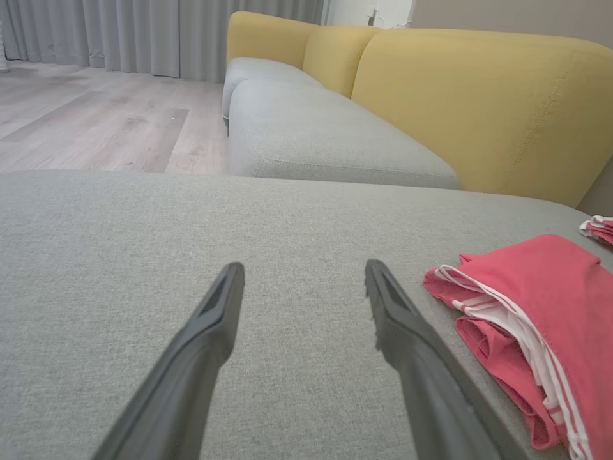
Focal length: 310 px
Input: How far would I have to move to get from the yellow backrest located at (495, 102) to the point at (197, 69) in a straight line?
Output: approx. 3.45 metres
Input: Using depth, how far is the point at (169, 93) from the garment located at (559, 332)?
Output: approx. 3.05 metres
Input: What's the camera depth reading for the garment located at (559, 332)?
Output: approx. 0.23 metres
Input: What's the depth of the yellow backrest located at (495, 102) in this frame?
Output: approx. 0.79 metres
Input: In terms of distance from the camera, by what margin does the point at (66, 176) exceed the point at (53, 426)?
Output: approx. 0.25 metres
Input: how far the point at (204, 146) from the point at (53, 426)
Output: approx. 1.67 metres
Input: Has the point at (208, 64) got more than 2 metres of space between it and the camera?
Output: yep
Input: farther from camera: the point at (197, 69) or the point at (169, 93)?
Output: the point at (197, 69)
